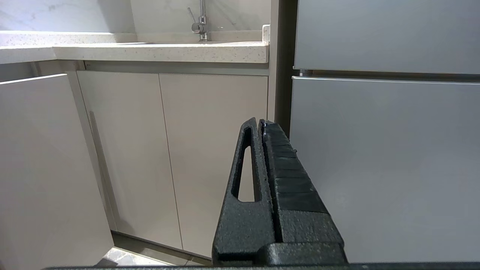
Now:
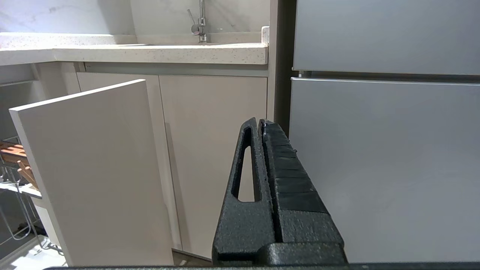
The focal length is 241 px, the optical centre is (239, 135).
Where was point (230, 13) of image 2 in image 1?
[231, 11]
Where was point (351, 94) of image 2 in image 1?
[352, 93]
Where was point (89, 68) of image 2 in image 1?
[89, 66]
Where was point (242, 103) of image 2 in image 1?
[243, 102]
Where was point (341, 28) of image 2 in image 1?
[342, 27]
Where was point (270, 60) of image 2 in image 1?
[271, 59]
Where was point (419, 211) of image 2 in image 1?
[419, 211]
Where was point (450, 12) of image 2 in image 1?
[453, 10]
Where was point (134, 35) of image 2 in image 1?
[134, 33]
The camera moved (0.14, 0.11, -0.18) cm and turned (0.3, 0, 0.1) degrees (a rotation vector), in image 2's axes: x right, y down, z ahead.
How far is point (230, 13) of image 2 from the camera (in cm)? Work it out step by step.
In image 1: (231, 11)
Lens distortion: small
With the camera's turn undone = (231, 11) rotated by (-0.3, 0, -0.1) degrees = (231, 13)
Disparity in x = 231 - 230 = 1 px, too small to triangulate
Depth by eye: about 105.0 cm
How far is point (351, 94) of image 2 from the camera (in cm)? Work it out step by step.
In image 1: (352, 93)
Lens distortion: small
With the camera's turn undone = (352, 93) rotated by (-0.3, 0, -0.1) degrees = (352, 94)
Disparity in x = 352 - 351 = 1 px, too small to triangulate
Depth by eye: about 48.9 cm
